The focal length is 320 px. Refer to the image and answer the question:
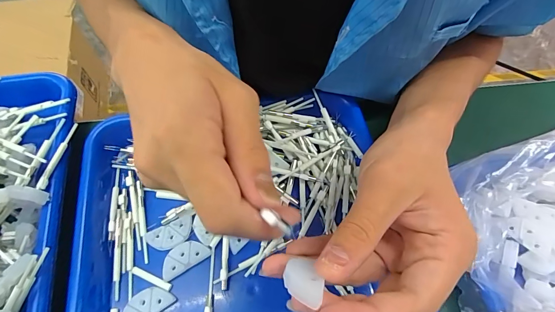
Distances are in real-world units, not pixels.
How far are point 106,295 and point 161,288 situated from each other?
4.2 centimetres

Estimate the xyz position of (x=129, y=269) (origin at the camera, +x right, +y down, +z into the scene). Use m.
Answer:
(-0.115, 0.089, 0.251)

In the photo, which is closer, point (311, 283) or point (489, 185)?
point (311, 283)

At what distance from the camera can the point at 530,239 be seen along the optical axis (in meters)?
0.25

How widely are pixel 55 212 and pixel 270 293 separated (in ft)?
0.57

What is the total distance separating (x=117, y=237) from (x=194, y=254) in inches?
2.50

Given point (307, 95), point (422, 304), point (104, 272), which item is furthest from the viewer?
point (307, 95)

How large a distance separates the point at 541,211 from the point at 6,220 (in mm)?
430

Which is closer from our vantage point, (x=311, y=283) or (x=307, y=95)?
(x=311, y=283)

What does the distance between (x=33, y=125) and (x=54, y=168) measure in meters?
0.05

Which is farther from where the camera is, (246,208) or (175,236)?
(175,236)

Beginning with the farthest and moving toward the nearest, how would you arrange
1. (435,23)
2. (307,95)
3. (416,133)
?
(307,95) > (435,23) > (416,133)

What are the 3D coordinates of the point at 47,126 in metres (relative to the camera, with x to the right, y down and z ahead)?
(-0.201, -0.026, 0.282)

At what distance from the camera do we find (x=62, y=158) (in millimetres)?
264

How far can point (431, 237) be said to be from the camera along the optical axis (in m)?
0.16

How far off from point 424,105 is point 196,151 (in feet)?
0.55

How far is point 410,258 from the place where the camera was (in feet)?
0.55

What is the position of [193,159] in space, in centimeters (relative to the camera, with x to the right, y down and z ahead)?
(-3.7, 0.2, 14.1)

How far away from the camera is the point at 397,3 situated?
0.615 ft

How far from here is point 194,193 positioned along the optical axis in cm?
14.1

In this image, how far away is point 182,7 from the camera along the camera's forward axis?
8.76 inches

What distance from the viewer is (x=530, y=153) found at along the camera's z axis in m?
0.24

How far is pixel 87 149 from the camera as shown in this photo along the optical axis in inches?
10.87
